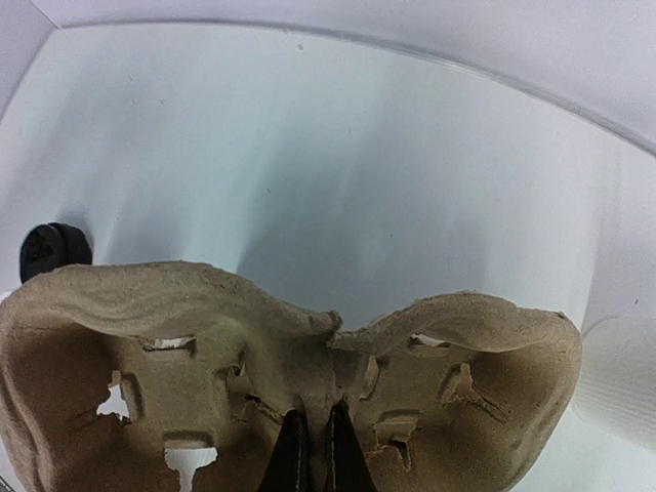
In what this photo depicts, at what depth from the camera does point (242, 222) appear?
0.310m

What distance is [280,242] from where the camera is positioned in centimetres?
30.3

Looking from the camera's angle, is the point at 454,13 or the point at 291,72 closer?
the point at 454,13

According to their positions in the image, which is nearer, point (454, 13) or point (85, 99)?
point (454, 13)

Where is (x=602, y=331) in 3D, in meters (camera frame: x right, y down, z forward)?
(0.244, 0.073, 0.232)

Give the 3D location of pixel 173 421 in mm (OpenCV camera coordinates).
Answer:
(-55, 66, 114)

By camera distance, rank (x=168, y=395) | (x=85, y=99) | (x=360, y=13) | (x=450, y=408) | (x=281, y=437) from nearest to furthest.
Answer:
(x=281, y=437)
(x=168, y=395)
(x=450, y=408)
(x=360, y=13)
(x=85, y=99)

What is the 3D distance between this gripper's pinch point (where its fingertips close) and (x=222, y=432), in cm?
4.8

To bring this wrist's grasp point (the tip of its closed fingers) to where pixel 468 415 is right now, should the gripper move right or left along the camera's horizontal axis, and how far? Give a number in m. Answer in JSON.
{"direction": "right", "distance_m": 0.066}

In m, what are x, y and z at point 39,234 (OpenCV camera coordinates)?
(-0.299, -0.013, 0.292)

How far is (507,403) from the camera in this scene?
121mm

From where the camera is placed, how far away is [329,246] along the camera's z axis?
29.7 cm

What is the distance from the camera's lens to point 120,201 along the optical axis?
0.332m

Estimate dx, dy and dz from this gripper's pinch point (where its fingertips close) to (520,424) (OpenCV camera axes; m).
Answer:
(0.081, 0.020, 0.020)

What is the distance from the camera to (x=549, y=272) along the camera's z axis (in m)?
0.269

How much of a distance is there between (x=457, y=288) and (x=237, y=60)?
1.062 feet

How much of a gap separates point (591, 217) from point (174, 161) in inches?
16.53

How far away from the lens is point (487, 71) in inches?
12.26

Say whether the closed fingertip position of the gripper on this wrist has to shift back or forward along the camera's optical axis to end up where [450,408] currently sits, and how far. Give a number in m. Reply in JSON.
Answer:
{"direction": "forward", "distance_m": 0.045}

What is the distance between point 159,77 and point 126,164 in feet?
0.377

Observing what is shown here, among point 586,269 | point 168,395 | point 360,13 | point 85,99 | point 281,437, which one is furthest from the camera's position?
point 85,99

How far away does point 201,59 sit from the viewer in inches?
13.89

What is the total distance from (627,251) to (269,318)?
1.198 ft

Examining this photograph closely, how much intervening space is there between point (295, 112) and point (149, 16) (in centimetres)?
30.5

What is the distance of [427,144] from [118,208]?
0.318m

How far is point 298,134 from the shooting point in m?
0.319

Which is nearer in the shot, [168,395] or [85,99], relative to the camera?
[168,395]
